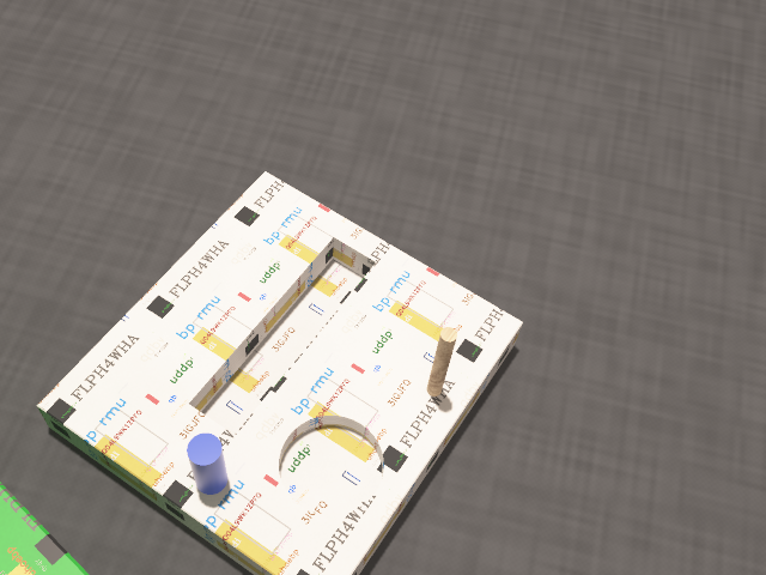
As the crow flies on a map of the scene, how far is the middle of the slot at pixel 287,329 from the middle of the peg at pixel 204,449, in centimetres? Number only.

6.5

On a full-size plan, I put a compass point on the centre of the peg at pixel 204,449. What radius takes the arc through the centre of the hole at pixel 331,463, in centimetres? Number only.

4.2

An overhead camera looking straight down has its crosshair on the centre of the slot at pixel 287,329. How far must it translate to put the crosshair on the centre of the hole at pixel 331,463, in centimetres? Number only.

5.8

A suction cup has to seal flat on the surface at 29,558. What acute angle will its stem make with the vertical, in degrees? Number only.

0

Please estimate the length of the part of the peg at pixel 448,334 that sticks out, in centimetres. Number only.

4.3

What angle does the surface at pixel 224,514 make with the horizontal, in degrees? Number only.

0

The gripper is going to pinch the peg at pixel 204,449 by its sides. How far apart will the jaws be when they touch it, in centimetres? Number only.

1.1

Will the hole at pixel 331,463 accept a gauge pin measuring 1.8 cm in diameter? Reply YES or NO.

YES

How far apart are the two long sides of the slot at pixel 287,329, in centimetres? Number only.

2.1

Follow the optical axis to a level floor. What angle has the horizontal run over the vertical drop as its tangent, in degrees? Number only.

32

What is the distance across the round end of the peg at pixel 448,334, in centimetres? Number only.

0.6

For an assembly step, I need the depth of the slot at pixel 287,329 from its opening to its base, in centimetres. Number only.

1.6

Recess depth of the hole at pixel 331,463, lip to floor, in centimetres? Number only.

0.9

